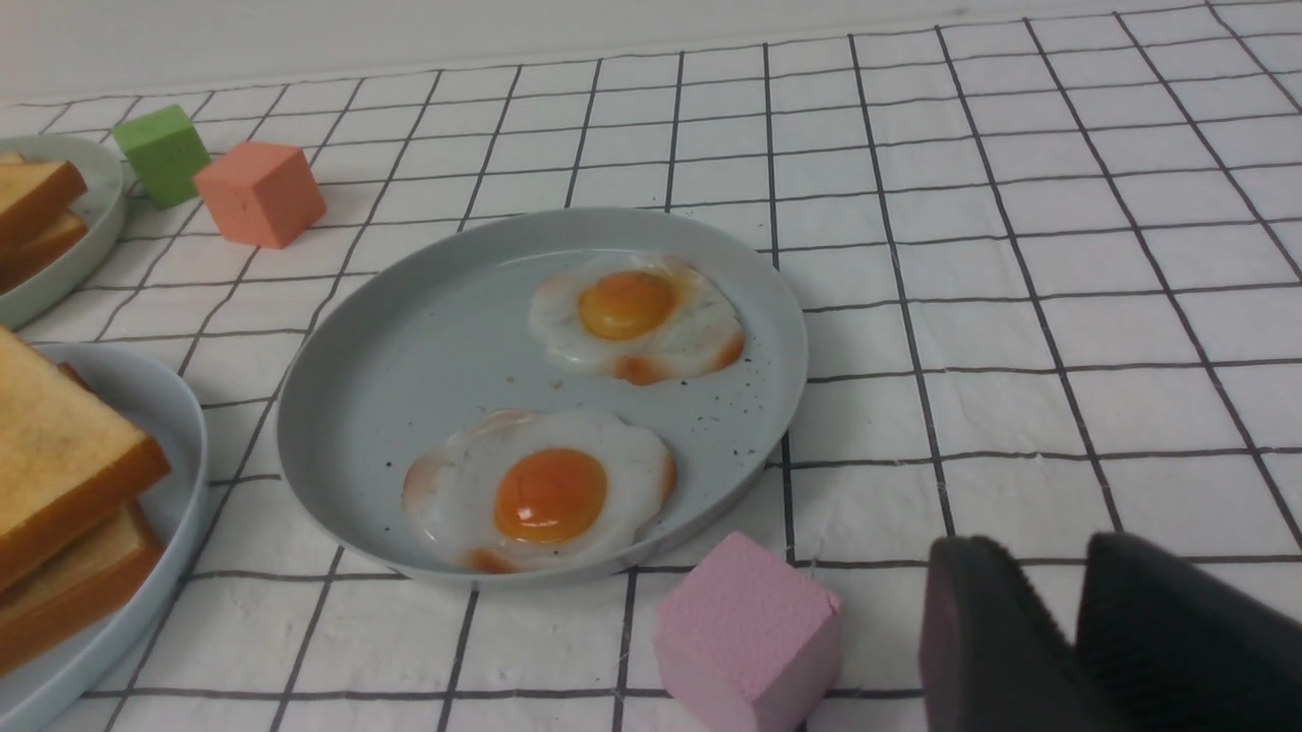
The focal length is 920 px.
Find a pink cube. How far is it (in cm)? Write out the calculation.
Position in the image: (748, 631)
Edge pixels: (675, 589), (821, 697)
Size in the image = sqrt((821 - 675)^2 + (697 - 589)^2) = 182 px
Physical size: about 4.7 cm
Distance from the camera = focal length * physical size / size in the image = 920 * 4.7 / 182 = 23.8 cm
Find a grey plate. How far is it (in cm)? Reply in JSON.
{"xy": [407, 357], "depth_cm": 36.3}
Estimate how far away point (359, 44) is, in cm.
55.9
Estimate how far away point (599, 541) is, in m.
0.282
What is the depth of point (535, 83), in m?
0.530
